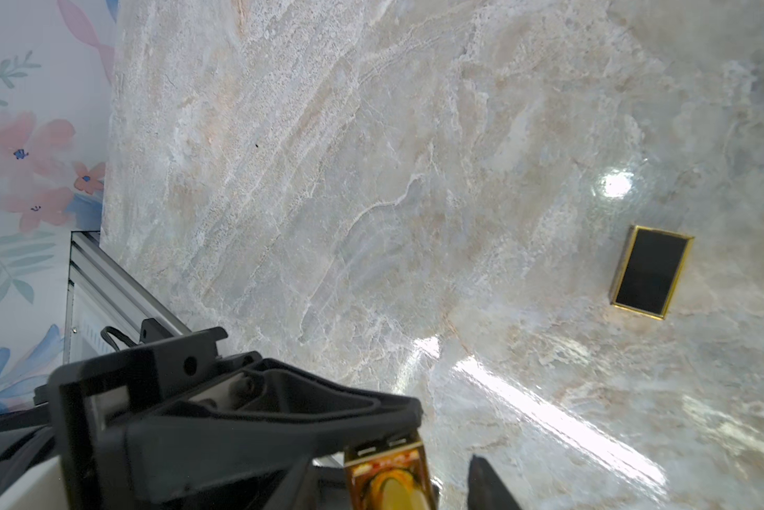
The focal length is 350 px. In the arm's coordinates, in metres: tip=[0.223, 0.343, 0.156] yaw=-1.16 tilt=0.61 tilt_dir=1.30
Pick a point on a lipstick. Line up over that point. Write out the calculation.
Lipstick: at (395, 508)
Spot straight below the gripper: (398, 474)
Error right in the image ≈ 0.006 m
Error up in the image ≈ 0.002 m
Image right, in the arm's axes = (cos(yaw), sin(yaw)) = (cos(-1.16), sin(-1.16)) = (0.399, -0.917)
Image up, in the arm's axes = (-sin(yaw), cos(yaw)) = (0.917, 0.399)
Move = error right * image right + error up * image up = 0.006 * (0.399, -0.917) + 0.002 * (0.917, 0.399) = (0.004, -0.005) m
New position = tip + move = (0.223, 0.343) + (0.004, -0.005) = (0.227, 0.338) m
Length of the move = sqrt(0.004^2 + (-0.005)^2) = 0.006 m
Lined up to begin with (within 0.02 m)? 0.006 < 0.02, so yes
